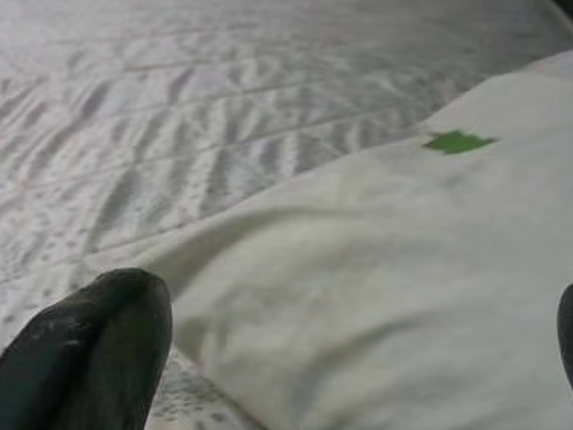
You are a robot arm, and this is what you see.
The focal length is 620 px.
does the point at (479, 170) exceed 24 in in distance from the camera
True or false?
False
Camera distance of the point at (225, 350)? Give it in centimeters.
31.1 cm
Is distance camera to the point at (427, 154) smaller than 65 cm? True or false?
True
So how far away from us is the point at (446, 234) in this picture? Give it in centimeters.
29.0 cm
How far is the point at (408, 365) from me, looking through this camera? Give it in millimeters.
261 mm
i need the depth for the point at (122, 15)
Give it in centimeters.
87.4 cm
